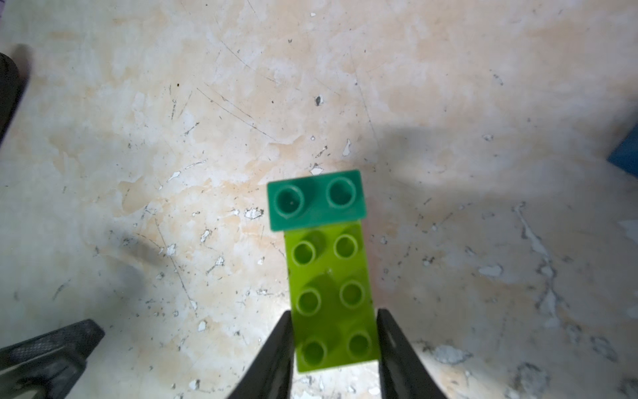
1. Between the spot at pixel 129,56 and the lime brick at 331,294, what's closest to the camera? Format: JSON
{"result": "lime brick at 331,294"}
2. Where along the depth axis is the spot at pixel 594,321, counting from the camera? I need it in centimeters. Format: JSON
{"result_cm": 10.1}
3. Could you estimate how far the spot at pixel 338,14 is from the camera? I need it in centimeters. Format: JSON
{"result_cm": 15.4}
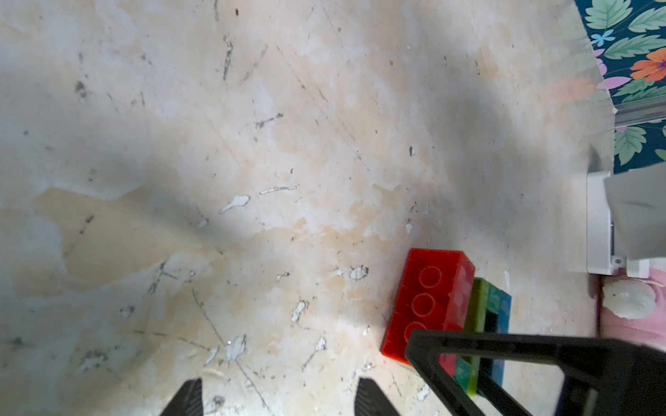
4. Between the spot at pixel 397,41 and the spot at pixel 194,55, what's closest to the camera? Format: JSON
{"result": "spot at pixel 194,55"}
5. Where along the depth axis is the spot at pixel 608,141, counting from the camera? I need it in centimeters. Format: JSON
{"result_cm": 67.9}
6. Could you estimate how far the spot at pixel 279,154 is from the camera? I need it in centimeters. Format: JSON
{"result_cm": 14.0}
